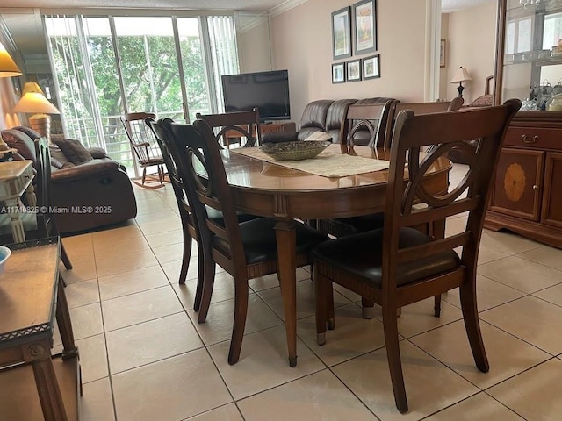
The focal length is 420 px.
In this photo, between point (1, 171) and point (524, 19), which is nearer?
point (1, 171)

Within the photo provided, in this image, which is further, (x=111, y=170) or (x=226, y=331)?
(x=111, y=170)

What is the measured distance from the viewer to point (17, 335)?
2.83 ft

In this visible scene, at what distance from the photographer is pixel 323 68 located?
5.76m

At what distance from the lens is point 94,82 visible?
6082mm

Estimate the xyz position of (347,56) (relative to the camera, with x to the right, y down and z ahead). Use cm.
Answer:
(83, -193, 520)

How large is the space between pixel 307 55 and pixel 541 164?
4.17 metres

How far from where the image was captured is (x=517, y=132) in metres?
2.77

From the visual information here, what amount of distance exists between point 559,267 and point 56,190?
3707 mm

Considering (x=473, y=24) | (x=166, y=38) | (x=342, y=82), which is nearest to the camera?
(x=342, y=82)

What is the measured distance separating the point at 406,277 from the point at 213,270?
0.93 meters

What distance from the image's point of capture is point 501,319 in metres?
1.89

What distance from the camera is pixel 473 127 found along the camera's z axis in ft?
4.06

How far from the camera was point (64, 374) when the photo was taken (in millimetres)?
1471

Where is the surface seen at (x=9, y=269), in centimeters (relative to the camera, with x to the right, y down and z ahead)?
(-80, 17, 123)

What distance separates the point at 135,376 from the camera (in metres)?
1.66

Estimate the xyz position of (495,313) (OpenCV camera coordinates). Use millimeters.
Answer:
(1006, 483, 1946)

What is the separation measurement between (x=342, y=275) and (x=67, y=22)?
239 inches

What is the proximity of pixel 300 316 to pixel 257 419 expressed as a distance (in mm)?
702

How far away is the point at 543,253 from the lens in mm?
2584

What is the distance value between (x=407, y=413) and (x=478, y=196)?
757 millimetres

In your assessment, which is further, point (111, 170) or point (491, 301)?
point (111, 170)

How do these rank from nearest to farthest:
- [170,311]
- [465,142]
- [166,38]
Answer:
[465,142] → [170,311] → [166,38]
